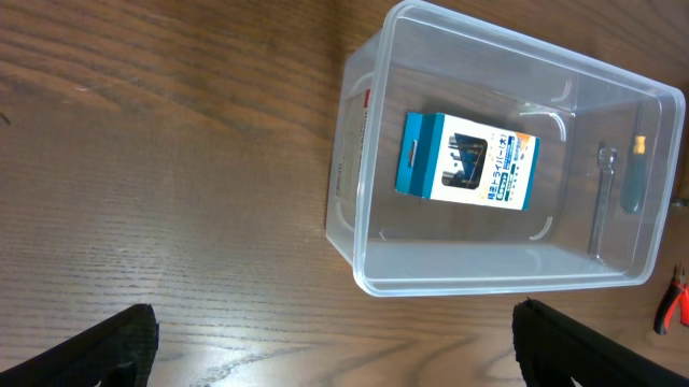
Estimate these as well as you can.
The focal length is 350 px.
depth reading for the container at 506,285 (inches): 11.1
sensor-to-point 231,161 distance (inches): 10.8
depth to point 403,343 (inches): 14.0
foreground pick, point 668,114 vs point 200,157: point 200,157
3D distance between the container at 506,285 and point 668,114 (inches): 8.9
distance camera to point 661,127 (inches): 12.9
Distance (point 293,291, point 538,90) (inches): 11.7
